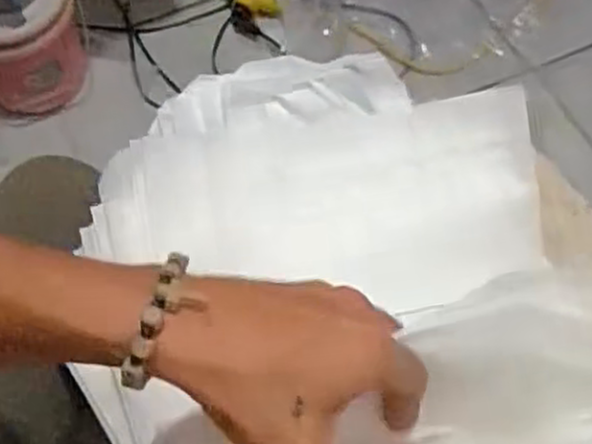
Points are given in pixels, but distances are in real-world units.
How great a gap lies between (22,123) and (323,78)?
827 mm

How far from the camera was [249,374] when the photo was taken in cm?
30.3

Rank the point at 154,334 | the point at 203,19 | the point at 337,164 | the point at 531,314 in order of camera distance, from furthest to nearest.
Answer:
the point at 203,19
the point at 337,164
the point at 531,314
the point at 154,334

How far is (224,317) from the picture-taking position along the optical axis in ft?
1.010

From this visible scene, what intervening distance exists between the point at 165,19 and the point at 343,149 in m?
0.975

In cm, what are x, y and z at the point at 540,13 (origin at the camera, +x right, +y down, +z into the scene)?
(45.3, -38.4, 142.2)

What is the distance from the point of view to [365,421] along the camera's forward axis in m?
0.376

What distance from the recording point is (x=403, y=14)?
1.394 m

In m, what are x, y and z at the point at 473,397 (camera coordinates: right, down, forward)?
(0.092, 0.091, 0.383)

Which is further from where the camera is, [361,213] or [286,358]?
[361,213]

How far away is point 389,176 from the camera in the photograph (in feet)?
1.820

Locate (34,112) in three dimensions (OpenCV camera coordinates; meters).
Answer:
(-0.454, -0.188, 1.278)

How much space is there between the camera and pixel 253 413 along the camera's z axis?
0.302 meters

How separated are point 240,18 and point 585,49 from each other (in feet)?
2.121

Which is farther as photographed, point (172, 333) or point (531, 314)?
point (531, 314)

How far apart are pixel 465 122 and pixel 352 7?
90.2cm

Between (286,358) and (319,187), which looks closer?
(286,358)

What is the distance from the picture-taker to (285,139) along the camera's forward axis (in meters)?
0.565

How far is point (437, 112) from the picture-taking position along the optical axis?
1.836 feet

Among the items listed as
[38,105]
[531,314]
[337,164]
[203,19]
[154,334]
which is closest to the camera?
[154,334]

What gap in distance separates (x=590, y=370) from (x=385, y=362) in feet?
0.374

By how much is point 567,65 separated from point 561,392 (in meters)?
1.158

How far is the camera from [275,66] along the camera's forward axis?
666mm
